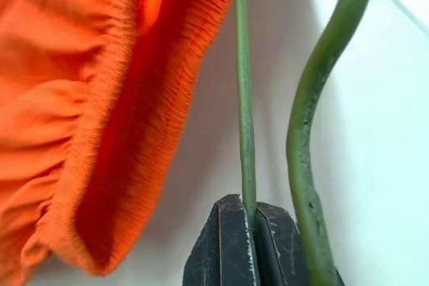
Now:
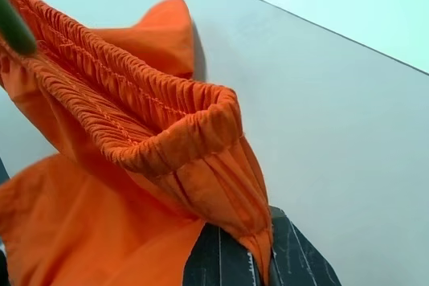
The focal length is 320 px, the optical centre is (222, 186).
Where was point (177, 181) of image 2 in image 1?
moved
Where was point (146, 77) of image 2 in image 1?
moved
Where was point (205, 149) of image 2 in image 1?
moved
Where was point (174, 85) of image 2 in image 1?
moved
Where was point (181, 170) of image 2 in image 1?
moved
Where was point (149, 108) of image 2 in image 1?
moved
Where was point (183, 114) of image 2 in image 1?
moved
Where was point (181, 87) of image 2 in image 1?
moved
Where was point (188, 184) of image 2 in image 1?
moved
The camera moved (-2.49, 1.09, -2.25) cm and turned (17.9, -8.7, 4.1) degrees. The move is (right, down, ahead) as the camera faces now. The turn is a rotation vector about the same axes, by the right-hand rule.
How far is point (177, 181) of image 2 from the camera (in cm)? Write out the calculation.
In image 1: it moved, so can't triangulate
Depth ≈ 6.8 cm
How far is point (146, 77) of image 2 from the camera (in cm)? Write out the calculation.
In image 1: it moved, so can't triangulate
Depth ≈ 9.0 cm
